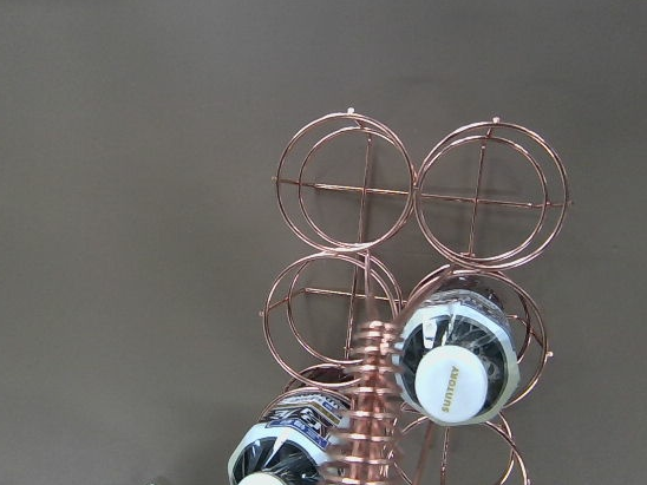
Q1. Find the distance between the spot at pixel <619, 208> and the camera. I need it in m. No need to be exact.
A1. 0.43 m.

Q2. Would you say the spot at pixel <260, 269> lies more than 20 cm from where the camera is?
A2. Yep.

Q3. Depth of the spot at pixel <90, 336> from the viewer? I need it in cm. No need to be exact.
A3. 49 cm.

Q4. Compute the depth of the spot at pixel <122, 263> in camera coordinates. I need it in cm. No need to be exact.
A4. 48 cm.

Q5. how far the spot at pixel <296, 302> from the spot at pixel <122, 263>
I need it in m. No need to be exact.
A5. 0.16 m.

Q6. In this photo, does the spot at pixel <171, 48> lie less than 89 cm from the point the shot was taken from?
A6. Yep.

